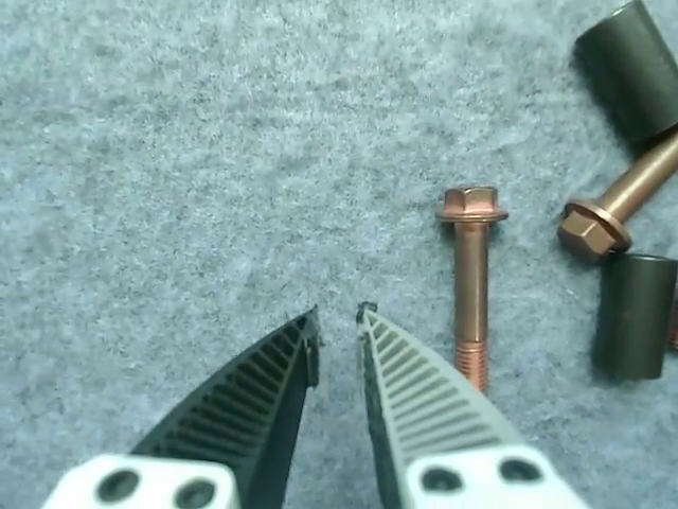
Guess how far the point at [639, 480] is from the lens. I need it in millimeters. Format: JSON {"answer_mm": 150}
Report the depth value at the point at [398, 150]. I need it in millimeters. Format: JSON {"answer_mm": 150}
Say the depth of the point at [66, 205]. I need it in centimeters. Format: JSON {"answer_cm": 16.0}
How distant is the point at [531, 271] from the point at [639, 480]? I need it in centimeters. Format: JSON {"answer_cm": 7.4}
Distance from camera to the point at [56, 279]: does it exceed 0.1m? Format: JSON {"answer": true}
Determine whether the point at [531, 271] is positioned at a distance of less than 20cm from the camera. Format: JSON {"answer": true}
